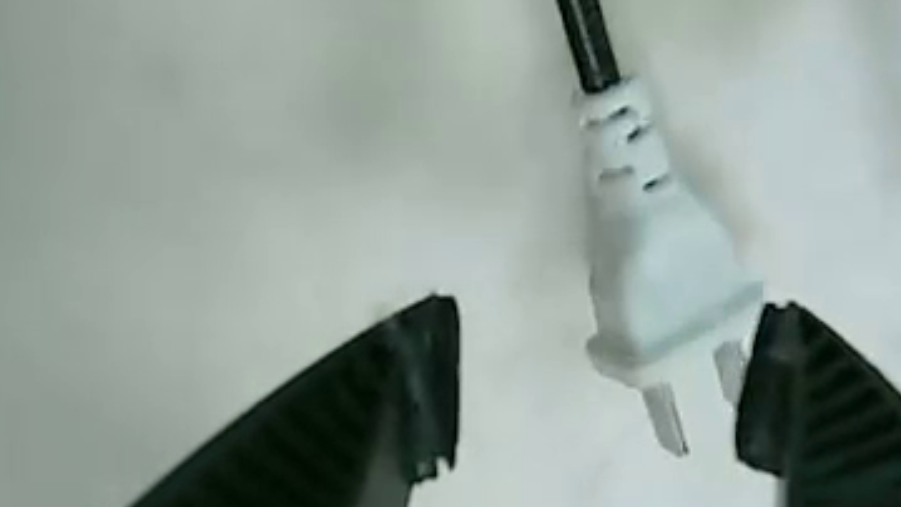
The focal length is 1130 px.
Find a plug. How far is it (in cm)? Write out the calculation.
Location: (676, 294)
Endpoints: (590, 271), (738, 265)
Span in pixels = sqrt((738 - 590)^2 + (271 - 265)^2) = 148 px
True span: about 1.9 cm
Depth = focal length * true span / span in pixels = 1130 * 1.9 / 148 = 14.5 cm
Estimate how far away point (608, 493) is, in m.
0.178
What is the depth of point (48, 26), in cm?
14.4
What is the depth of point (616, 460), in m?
0.175
